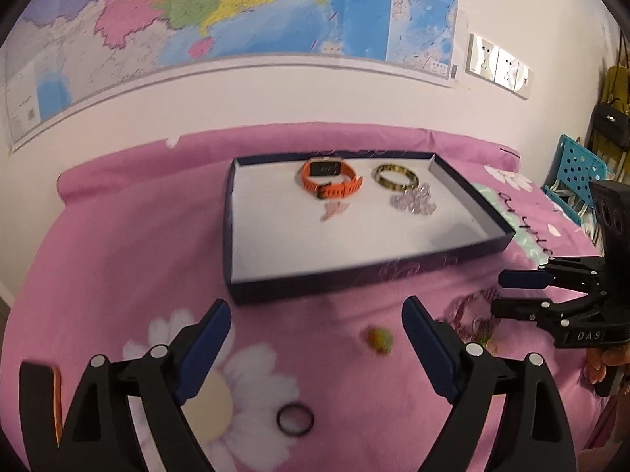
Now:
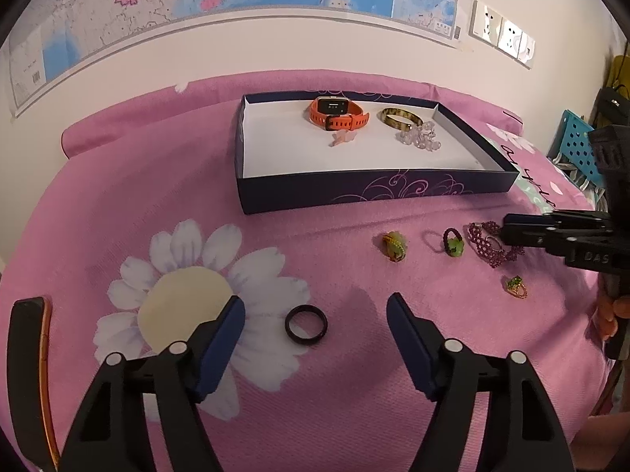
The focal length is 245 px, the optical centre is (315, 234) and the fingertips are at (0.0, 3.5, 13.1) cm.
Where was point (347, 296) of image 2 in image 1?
[333, 391]
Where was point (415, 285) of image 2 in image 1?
[400, 375]
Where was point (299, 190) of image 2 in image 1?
[288, 288]
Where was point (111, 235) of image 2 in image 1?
[110, 313]
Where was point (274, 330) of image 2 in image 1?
[267, 423]
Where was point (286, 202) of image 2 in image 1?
[276, 297]
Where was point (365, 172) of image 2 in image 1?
[355, 268]
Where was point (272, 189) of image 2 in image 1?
[262, 286]
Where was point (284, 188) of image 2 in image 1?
[272, 288]
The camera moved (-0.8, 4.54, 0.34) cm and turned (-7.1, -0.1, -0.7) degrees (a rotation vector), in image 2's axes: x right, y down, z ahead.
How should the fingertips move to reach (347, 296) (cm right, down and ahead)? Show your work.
Match in image 1: (333, 391)
Lens distortion: too large to triangulate
Estimated depth ~ 13.5 cm
Right of the camera = (x - centre x) * depth / focal length = (347 - 315) * 13.5 / 245 = 1.8 cm
Down from the camera = (y - centre y) * depth / focal length = (296 - 234) * 13.5 / 245 = 3.4 cm
Offset = (right, down, depth) - fingertips = (1.8, 3.4, 13.5) - (0.0, 3.5, 13.1) = (1.8, -0.1, 0.4) cm
Between the fingers? yes
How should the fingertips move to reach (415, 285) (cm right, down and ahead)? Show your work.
Match in image 1: (400, 375)
Lens distortion: too large to triangulate
Estimated depth ~ 14.2 cm
Right of the camera ~ 6.3 cm
Down from the camera ~ 3.2 cm
Offset = (right, down, depth) - fingertips = (6.3, 3.2, 14.2) - (0.0, 3.5, 13.1) = (6.3, -0.3, 1.1) cm
Between the fingers? no
